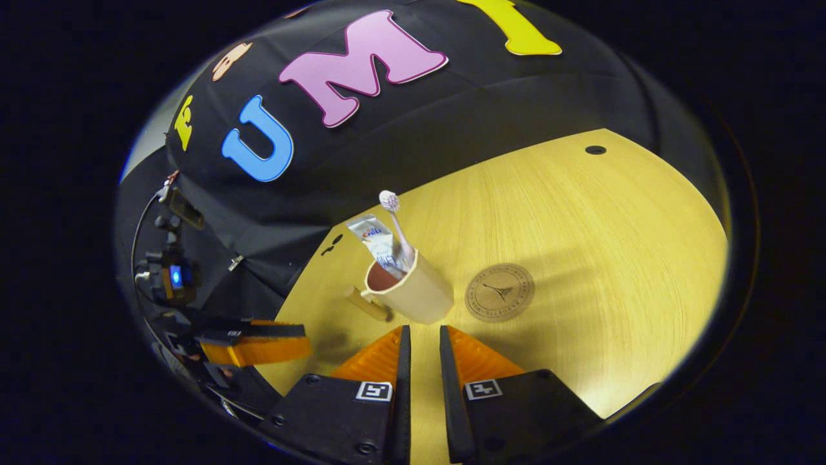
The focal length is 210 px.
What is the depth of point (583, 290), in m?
0.16
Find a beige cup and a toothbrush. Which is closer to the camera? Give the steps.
Beige cup: pixel (417, 294), depth ≈ 22.2 cm
Toothbrush: pixel (388, 199), depth ≈ 18.5 cm
Comparison: 18.5 < 22.2
Closer to the camera: toothbrush
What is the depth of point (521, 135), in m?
0.44
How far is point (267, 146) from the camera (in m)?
0.49
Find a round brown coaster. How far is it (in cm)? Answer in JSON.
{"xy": [500, 288], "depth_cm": 23.3}
